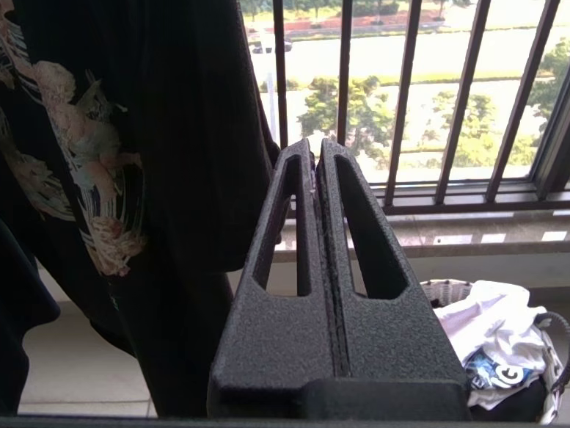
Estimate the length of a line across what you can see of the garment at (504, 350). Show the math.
True span: about 21.2 cm
Opposite edges: (479, 281), (519, 391)
Span in pixels = sqrt((519 - 479)^2 + (391 - 281)^2) = 117 px
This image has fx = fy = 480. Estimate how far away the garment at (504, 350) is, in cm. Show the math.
Distance = focal length * true span / span in pixels = 480 * 21.2 / 117 = 87.0 cm
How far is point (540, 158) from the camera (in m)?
1.180
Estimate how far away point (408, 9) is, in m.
0.890
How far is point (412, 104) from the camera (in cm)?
104.5
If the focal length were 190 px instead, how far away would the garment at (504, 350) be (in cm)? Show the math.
Distance = focal length * true span / span in pixels = 190 * 21.2 / 117 = 34.4 cm
